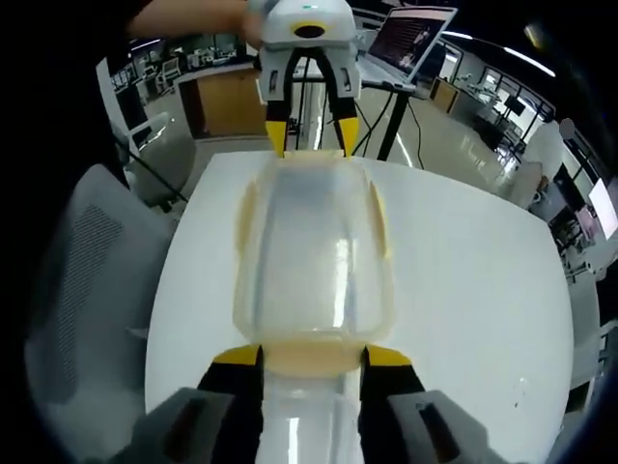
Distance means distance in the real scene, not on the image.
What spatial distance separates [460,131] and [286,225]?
4.094 metres

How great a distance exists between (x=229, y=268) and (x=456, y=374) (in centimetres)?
33.0

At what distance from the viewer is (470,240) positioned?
0.943 feet

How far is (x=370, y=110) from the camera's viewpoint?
2.142 meters

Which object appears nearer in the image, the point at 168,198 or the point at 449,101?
the point at 168,198

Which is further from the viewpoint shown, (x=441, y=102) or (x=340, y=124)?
(x=441, y=102)

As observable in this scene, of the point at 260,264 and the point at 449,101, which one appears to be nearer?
the point at 260,264

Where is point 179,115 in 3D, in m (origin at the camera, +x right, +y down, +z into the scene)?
(-1.157, -1.183, 1.226)

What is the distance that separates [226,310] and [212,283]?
3.8 centimetres

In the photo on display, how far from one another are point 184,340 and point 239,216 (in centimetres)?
17.9

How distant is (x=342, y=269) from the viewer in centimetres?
19.0

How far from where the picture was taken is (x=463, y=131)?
2.497 metres

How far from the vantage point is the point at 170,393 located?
0.488ft

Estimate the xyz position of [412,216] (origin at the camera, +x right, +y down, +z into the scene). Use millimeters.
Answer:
(166, -54, 297)

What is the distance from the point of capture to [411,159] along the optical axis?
169.3 cm

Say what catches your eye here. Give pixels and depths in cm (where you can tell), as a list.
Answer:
- table [463, 271]: 25.5 cm
- laptop [406, 34]
- chair [87, 280]

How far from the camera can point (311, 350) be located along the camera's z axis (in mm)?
111

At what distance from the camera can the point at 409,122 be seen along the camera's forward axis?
2.180 metres
